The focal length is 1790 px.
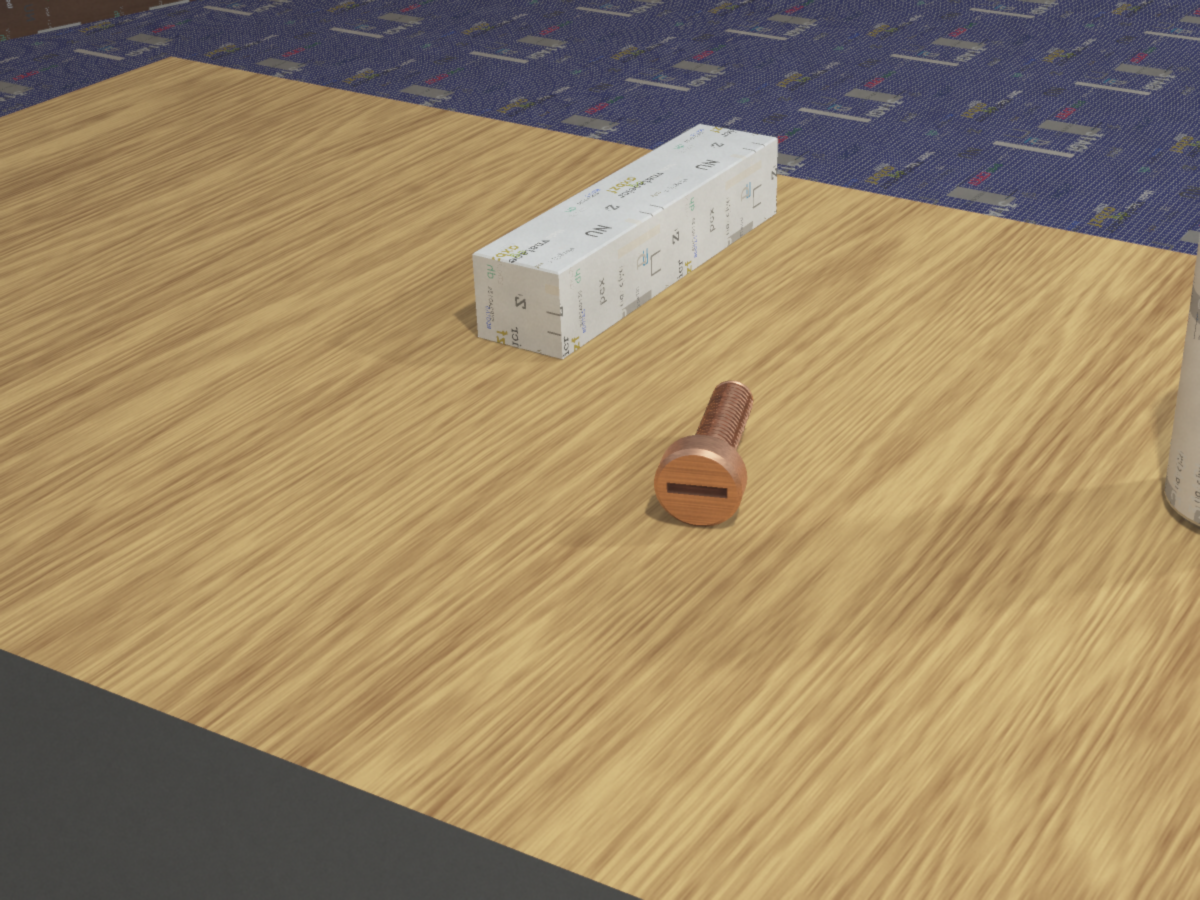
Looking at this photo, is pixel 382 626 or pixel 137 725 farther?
pixel 382 626

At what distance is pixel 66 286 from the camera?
81.1cm

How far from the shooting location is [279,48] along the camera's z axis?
3549 mm

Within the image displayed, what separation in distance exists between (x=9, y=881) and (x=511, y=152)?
0.57 m

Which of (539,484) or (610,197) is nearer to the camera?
(539,484)

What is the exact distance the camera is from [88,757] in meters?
0.49

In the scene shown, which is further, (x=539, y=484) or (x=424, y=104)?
(x=424, y=104)

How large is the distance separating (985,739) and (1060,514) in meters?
0.13

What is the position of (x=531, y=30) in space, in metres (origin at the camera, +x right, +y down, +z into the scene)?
(-0.138, -0.842, 3.602)

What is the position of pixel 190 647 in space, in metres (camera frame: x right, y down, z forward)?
(-0.128, 0.062, 0.559)

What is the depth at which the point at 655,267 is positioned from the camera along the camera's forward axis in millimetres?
773

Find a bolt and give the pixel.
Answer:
(708,462)

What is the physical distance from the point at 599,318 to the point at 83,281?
246mm

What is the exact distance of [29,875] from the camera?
0.45 metres

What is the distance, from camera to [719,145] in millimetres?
833

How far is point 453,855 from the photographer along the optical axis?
0.45 meters

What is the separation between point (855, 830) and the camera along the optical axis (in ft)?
1.56

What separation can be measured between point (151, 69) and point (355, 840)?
2.473ft
